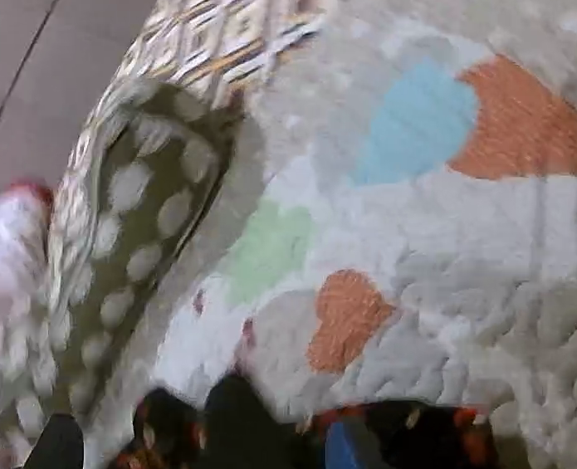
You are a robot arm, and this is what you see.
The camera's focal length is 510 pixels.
Where along the depth axis is the point at 31,313, counting from the camera? (Unit: centimetres) Tell me briefly.
=> Looks like 52.4 centimetres.
Quick one: the point at 532,42 or the point at 261,136, which is farther out from the camera? Answer in a sentence.
=> The point at 261,136 lies farther out.
Is the camera closer to the point at 323,310 than to the point at 4,437? Reply YES or NO.
=> YES
